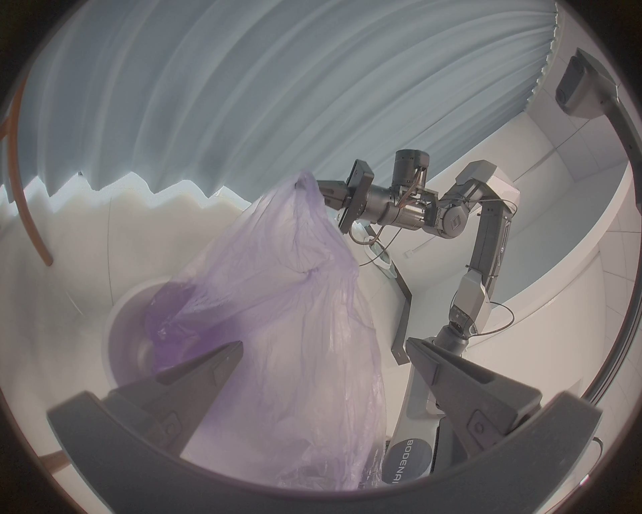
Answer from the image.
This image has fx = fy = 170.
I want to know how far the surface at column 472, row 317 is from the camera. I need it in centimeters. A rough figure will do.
30
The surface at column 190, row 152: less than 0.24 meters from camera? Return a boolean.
False
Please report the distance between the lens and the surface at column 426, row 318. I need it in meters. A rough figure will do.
1.21
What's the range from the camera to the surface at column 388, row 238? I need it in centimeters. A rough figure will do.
199
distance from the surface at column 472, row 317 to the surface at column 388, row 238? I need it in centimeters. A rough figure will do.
179
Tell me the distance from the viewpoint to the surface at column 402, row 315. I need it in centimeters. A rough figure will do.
155
